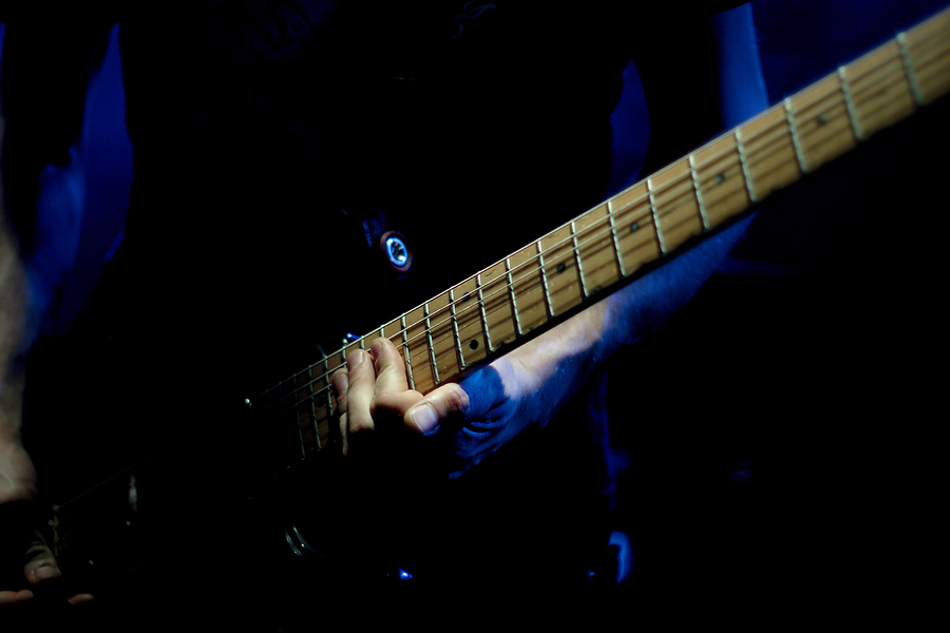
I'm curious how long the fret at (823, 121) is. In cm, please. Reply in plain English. The maximum extent of the fret at (823, 121) is roughly 4.4 cm.
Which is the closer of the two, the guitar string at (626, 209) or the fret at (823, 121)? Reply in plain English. Between the fret at (823, 121) and the guitar string at (626, 209), the nearer to the camera turns out to be the fret.
